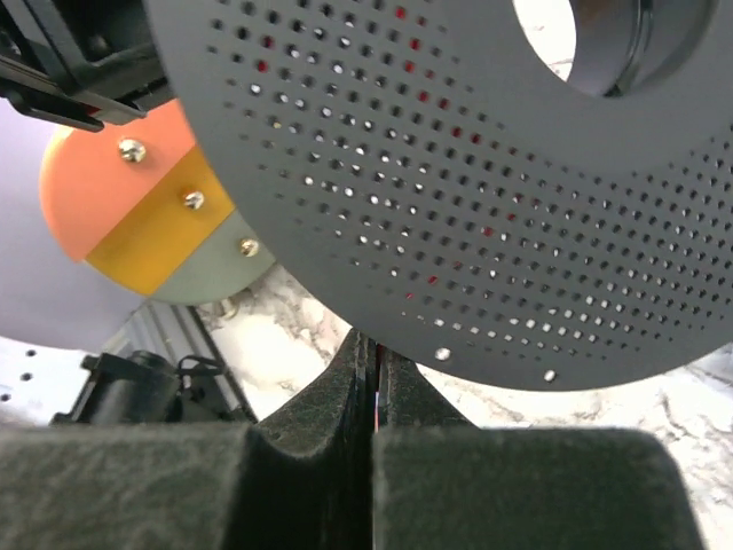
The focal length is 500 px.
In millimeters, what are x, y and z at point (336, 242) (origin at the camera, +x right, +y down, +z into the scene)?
(-6, -7, 101)

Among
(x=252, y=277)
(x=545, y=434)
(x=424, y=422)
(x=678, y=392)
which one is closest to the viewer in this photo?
(x=545, y=434)

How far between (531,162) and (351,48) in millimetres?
43

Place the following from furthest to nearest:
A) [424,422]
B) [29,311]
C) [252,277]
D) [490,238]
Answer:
[29,311] → [252,277] → [490,238] → [424,422]

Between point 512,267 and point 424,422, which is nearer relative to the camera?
point 424,422

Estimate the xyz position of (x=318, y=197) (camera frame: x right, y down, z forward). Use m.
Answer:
(-0.009, -0.015, 0.098)

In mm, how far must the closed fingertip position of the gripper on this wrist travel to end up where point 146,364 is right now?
335

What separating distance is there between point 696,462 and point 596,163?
27.2 cm

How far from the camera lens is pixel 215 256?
53.7 centimetres

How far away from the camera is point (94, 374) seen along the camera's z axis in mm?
395

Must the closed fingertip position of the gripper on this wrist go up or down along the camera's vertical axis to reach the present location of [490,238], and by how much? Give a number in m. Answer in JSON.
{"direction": "up", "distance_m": 0.028}

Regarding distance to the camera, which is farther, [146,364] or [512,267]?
[146,364]

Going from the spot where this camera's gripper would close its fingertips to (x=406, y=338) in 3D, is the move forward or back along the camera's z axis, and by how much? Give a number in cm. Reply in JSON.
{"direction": "back", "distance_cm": 3.9}

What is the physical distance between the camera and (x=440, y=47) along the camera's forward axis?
0.094 metres

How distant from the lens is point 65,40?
0.121 metres

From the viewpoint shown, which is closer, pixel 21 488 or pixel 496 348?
pixel 21 488

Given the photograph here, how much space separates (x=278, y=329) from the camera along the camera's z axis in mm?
544

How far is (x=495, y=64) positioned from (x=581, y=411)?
30.3cm

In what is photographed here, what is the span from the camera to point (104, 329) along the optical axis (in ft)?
2.331

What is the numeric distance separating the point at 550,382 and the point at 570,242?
3.7 cm

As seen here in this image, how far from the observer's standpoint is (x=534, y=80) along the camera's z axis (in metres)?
0.099

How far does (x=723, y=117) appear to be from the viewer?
11.1 centimetres

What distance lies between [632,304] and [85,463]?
0.119m

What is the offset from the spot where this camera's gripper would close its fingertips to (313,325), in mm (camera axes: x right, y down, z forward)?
(-59, 33, 370)

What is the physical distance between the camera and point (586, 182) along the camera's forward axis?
0.106 m

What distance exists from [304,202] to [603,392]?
1.018 feet

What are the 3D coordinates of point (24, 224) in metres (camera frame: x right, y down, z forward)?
(-0.401, -0.060, 0.606)
